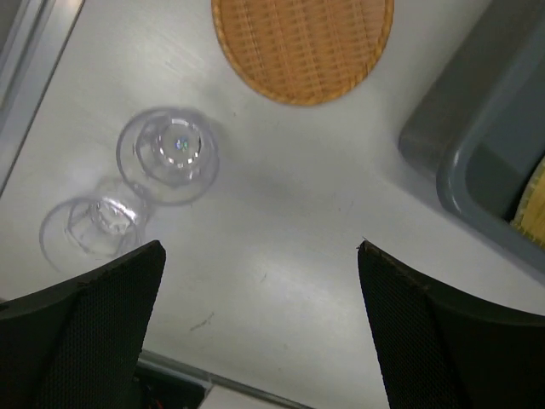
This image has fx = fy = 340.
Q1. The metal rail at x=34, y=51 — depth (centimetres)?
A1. 31.7 cm.

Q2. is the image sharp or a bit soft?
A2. It's a bit soft and blurry overall.

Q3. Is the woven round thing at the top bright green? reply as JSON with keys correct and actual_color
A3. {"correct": false, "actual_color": "orange-brown"}

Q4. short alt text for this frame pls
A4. Gripper above a table with household items

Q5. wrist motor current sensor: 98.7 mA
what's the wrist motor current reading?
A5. 98.7 mA

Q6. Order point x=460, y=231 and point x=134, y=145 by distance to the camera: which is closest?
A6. Point x=134, y=145.

